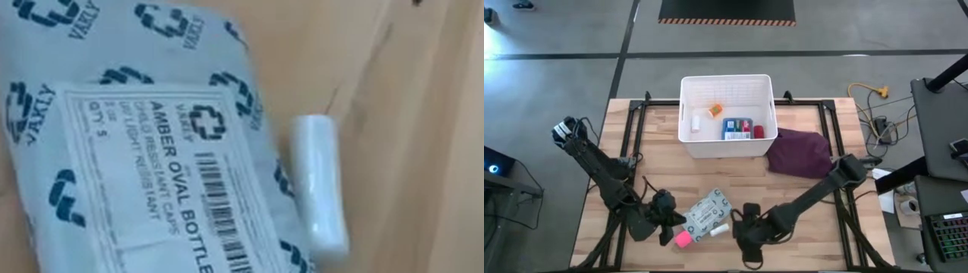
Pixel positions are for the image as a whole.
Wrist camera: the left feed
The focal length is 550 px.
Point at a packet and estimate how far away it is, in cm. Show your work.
Pixel: (149, 221)
Edges: (28, 218), (279, 165)
Size in pixels = sqrt((279 - 28)^2 + (218 - 165)^2) = 257 px
True size ≈ 10.7 cm
Depth = focal length * true size / size in pixels = 550 * 10.7 / 257 = 22.9 cm
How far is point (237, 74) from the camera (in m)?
0.270
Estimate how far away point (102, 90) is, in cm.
22.4
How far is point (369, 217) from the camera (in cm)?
33.7
